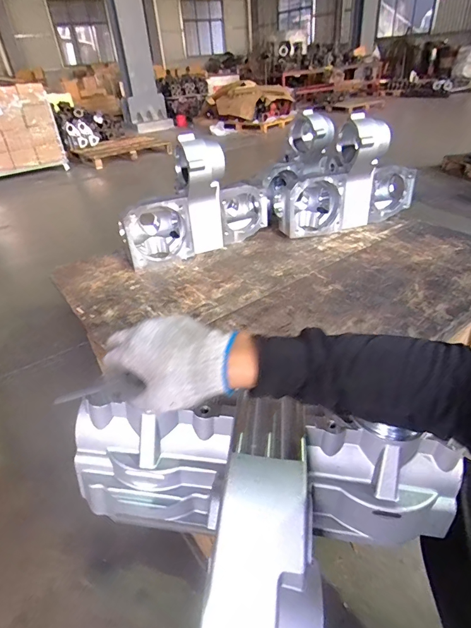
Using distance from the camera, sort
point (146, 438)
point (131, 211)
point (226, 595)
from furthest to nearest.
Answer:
point (131, 211), point (146, 438), point (226, 595)

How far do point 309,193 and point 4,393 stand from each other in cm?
142.3

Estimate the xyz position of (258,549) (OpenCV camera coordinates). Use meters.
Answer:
(0.021, 0.217, 0.341)

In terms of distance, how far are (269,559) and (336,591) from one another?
663mm

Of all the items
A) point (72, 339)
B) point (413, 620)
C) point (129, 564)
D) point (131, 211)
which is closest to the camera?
point (413, 620)

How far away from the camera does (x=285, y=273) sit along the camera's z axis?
104.6 cm

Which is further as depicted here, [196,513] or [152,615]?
[152,615]

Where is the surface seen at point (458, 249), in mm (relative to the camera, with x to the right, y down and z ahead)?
(660, -190, 1100)

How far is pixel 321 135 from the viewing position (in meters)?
1.362

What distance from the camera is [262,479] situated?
37.0cm

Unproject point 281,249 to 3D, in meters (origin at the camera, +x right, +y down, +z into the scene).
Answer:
(0.153, -0.211, 1.220)

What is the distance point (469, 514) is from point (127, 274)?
975 millimetres

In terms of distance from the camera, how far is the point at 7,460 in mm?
1255

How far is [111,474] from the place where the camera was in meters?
0.465

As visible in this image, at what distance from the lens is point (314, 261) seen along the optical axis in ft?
3.639

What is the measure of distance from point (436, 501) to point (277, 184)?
1.290m

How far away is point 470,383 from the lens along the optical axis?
0.323 m

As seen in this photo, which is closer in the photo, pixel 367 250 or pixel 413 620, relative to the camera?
pixel 413 620

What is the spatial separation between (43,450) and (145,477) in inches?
41.25

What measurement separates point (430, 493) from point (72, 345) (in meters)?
1.577

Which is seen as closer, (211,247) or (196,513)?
(196,513)

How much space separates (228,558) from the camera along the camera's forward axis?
1.110ft

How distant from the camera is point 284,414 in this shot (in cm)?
41.3
